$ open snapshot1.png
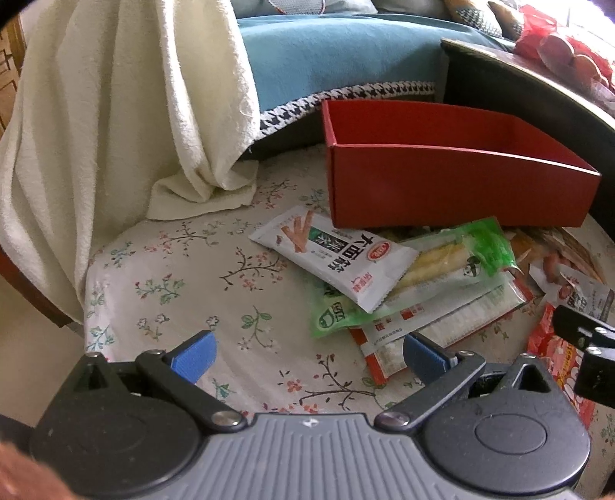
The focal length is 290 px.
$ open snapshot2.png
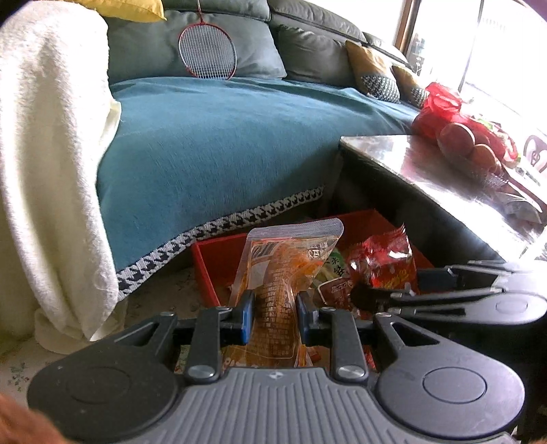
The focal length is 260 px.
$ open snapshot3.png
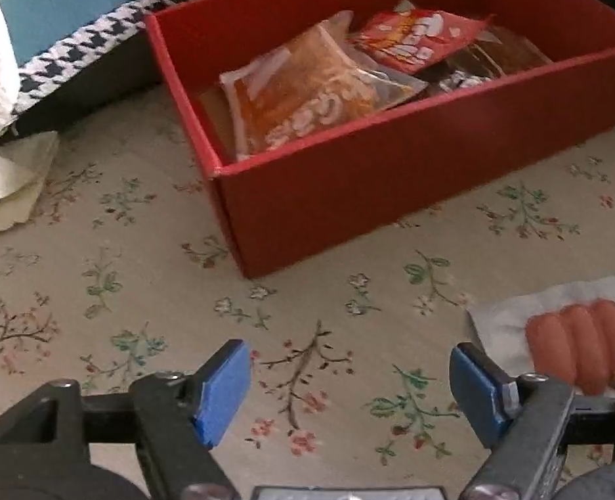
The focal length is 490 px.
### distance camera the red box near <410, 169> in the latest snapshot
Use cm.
22.1 centimeters

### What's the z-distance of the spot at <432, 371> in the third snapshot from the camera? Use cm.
19.9 centimeters

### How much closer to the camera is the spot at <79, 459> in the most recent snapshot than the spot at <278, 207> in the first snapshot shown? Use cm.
21.7 centimeters

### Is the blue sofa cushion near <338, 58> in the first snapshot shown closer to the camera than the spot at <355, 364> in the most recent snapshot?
No

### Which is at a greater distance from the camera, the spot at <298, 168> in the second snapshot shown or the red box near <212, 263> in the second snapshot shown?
The spot at <298, 168> in the second snapshot shown

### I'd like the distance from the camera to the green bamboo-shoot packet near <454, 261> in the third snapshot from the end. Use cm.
18.7 centimeters

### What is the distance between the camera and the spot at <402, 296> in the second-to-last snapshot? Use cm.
13.2 centimeters

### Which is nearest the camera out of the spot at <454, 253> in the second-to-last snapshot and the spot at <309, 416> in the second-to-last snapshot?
The spot at <309, 416> in the second-to-last snapshot

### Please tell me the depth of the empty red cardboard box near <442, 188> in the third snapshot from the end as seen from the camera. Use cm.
19.8 centimeters

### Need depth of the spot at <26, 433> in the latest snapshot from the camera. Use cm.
7.7 centimeters

